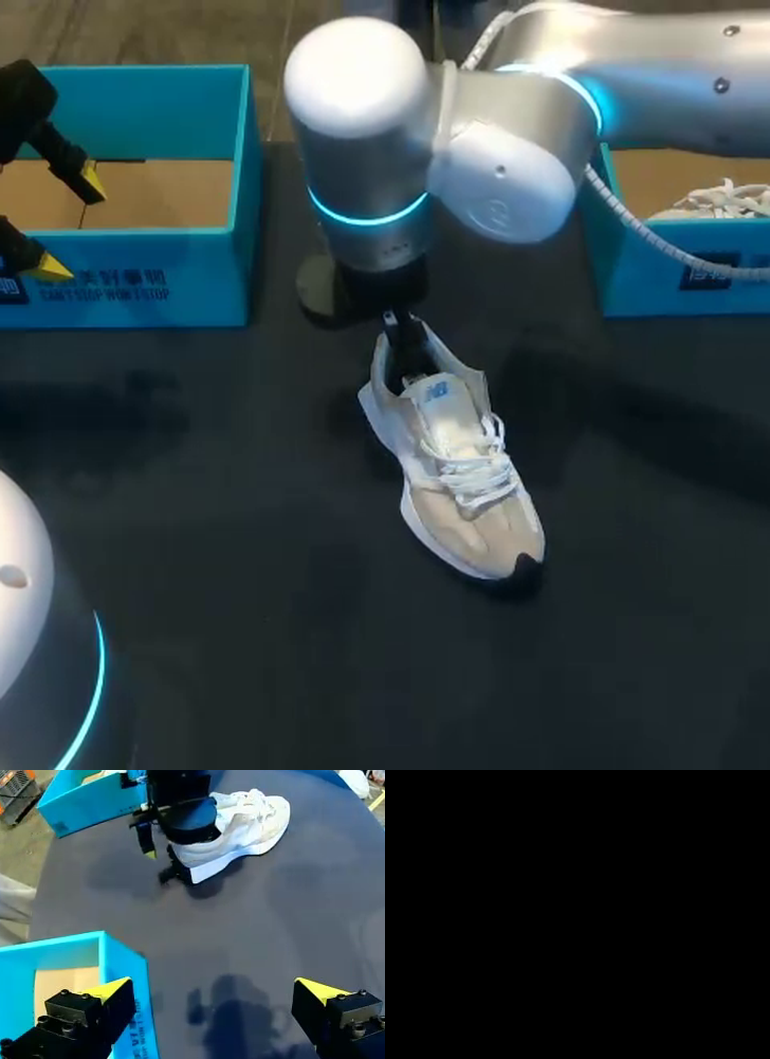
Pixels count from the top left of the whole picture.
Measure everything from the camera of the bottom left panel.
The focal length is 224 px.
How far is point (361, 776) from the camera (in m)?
1.478
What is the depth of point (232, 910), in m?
0.405
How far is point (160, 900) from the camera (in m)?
0.427
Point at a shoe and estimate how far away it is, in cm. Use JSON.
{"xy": [243, 823], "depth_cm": 37.7}
